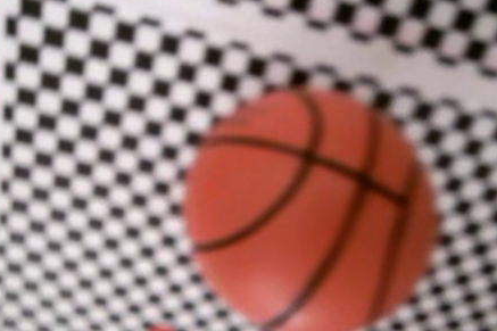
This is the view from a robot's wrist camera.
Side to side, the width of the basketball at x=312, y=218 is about 52 mm.
